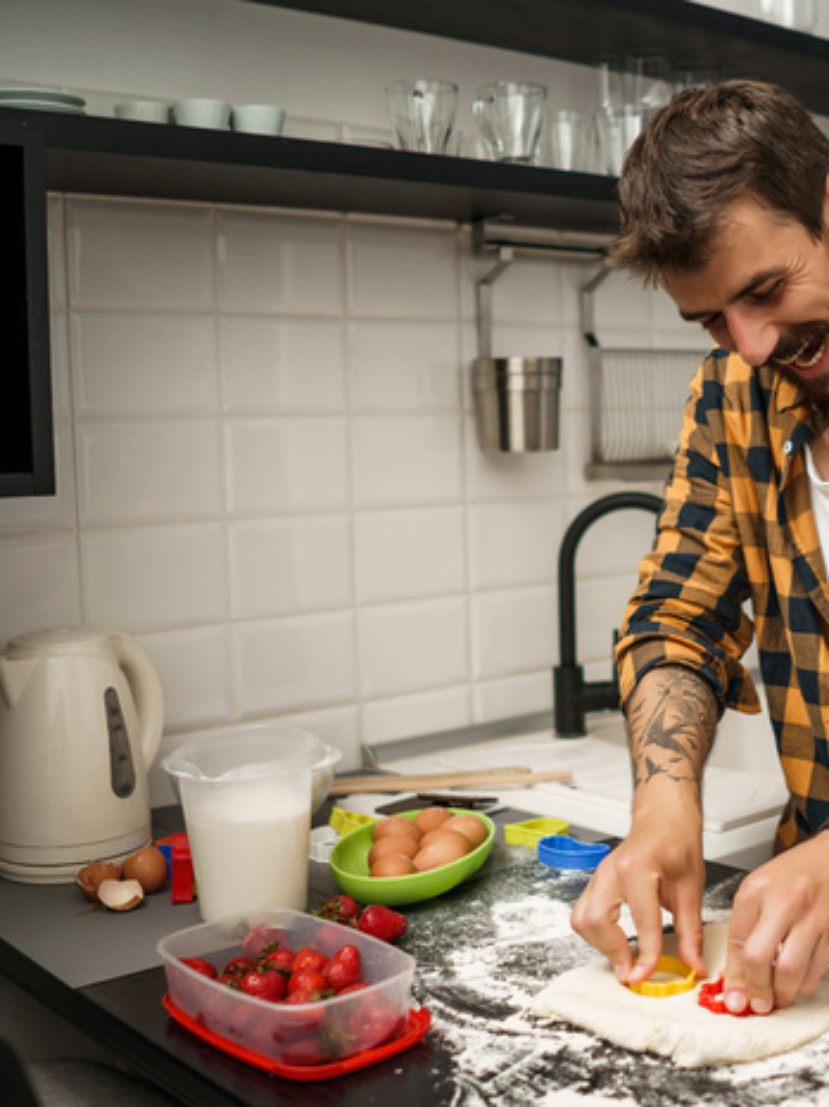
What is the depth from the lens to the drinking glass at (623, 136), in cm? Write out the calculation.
Opposite edges: (642, 106), (606, 172)
Real size across the line of sight ≈ 10.4 cm
Size in the image = √((642 − 606)² + (172 − 106)²) = 75 px
Focal length ≈ 1350 px
Distance from the camera = focal length × real size ÷ size in the image = 1350 × 10.4 ÷ 75 = 187.2 cm
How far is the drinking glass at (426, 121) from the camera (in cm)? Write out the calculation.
Opposite edges: (422, 79), (422, 153)
Real size across the line of sight ≈ 9.2 cm
Size in the image = 153 − 79 = 74 px
Distance from the camera = focal length × real size ÷ size in the image = 1350 × 9.2 ÷ 74 = 167.8 cm
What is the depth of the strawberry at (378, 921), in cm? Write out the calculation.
Opposite edges: (359, 912), (406, 932)
Real size across the line of sight ≈ 4.4 cm
Size in the image = √((406 − 359)² + (932 − 912)²) = 51 px
Distance from the camera = focal length × real size ÷ size in the image = 1350 × 4.4 ÷ 51 = 116.5 cm
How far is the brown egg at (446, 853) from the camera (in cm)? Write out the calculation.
Opposite edges: (413, 862), (467, 839)
Real size across the line of sight ≈ 5.7 cm
Size in the image = √((467 − 413)² + (862 − 839)²) = 59 px
Distance from the camera = focal length × real size ÷ size in the image = 1350 × 5.7 ÷ 59 = 130.4 cm
